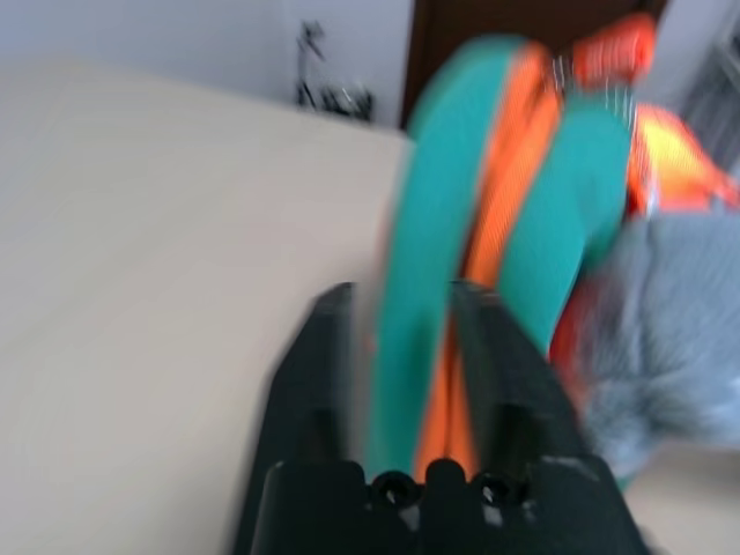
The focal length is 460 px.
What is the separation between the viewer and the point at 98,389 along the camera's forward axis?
1.002 ft

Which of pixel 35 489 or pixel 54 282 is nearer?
pixel 35 489

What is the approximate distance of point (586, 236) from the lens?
0.441ft

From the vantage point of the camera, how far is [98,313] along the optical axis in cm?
35.5

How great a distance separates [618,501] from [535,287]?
0.077 metres

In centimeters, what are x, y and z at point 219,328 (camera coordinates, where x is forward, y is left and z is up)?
(36.0, 11.9, -3.9)

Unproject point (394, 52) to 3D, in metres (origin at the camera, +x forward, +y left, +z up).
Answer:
(1.930, -0.106, 0.966)

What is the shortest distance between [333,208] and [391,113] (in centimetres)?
173.4

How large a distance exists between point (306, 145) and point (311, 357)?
1.909 feet

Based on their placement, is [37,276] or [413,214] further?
[37,276]

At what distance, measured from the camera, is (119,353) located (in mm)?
330

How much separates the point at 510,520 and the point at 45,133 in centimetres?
68.8

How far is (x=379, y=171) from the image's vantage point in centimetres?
60.0

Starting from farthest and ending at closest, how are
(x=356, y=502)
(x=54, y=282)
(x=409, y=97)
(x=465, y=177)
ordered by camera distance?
(x=409, y=97) > (x=54, y=282) > (x=465, y=177) > (x=356, y=502)

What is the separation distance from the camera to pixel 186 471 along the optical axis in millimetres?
272

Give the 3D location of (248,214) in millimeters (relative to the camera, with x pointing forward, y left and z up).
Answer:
(486, 130, 70)

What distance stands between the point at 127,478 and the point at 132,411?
46 mm

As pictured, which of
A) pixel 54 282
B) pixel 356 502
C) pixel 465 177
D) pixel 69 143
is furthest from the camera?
pixel 69 143

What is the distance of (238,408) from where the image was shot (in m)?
0.309

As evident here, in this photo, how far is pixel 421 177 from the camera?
0.486 feet

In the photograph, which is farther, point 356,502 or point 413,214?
point 413,214

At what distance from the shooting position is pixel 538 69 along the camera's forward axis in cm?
16.7

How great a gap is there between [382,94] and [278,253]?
1.817 meters
